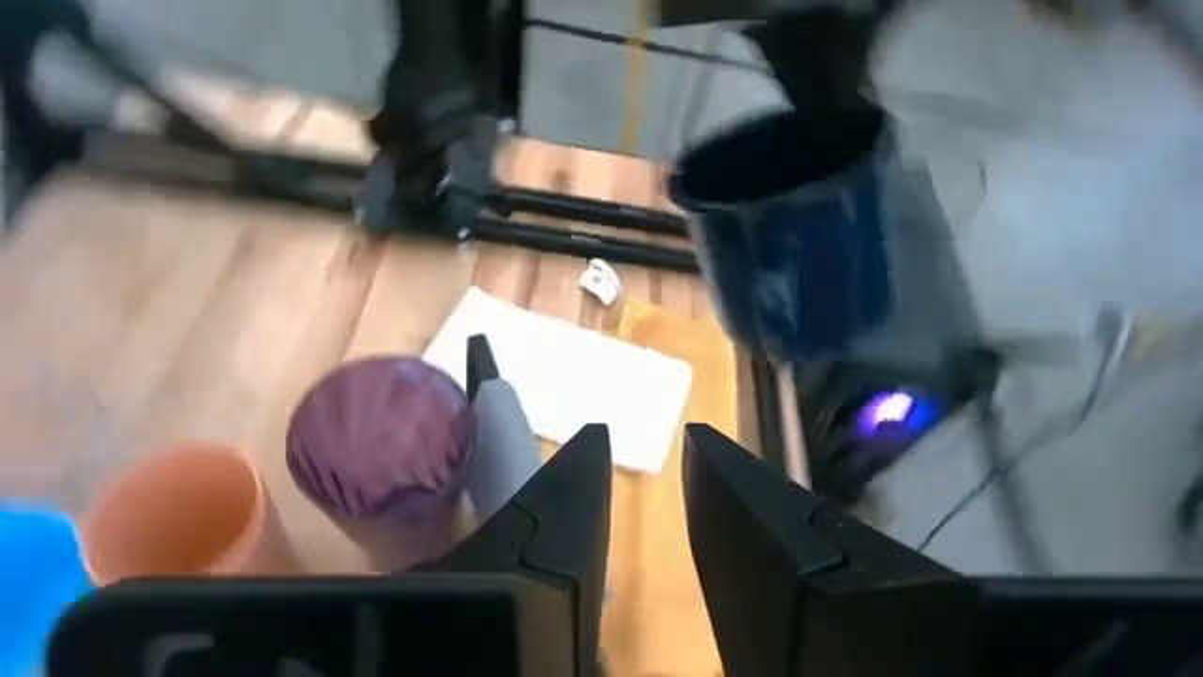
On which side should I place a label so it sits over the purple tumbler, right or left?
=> left
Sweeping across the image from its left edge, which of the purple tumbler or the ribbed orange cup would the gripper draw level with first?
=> the ribbed orange cup
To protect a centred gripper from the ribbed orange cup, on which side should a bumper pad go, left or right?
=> left
